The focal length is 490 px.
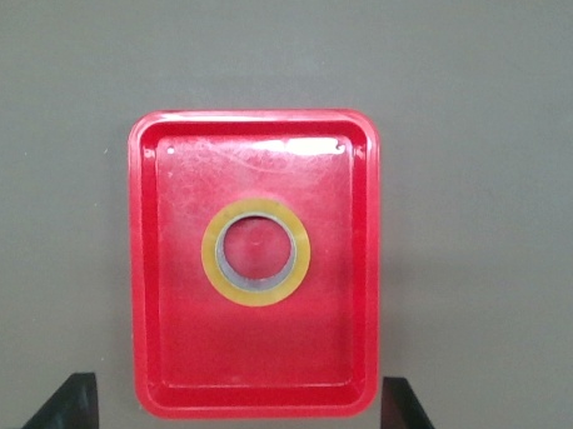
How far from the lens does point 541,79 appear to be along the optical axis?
1.778 feet

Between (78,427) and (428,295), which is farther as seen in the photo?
(428,295)

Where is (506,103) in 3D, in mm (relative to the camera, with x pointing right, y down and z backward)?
(245, -124, -543)

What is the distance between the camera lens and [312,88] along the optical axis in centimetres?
53.5

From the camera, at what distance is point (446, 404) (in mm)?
564

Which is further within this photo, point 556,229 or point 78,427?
point 556,229

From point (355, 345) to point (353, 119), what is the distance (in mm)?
250

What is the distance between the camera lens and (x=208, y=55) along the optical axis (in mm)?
529

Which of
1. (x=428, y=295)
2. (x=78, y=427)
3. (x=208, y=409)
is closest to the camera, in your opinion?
(x=78, y=427)

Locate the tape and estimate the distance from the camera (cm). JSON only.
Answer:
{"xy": [255, 252], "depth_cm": 54.5}

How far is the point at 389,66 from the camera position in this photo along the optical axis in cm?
53.6

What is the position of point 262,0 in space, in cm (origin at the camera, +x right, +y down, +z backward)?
(-2.7, -23.4, -52.7)

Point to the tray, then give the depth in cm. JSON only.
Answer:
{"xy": [174, 347], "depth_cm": 54.9}

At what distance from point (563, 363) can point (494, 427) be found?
10.9cm

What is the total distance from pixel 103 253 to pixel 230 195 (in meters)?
0.16

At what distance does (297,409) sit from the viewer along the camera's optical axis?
0.52 m

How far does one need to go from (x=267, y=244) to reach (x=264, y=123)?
0.13 meters

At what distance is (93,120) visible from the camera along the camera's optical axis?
1.737ft

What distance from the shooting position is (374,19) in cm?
53.2
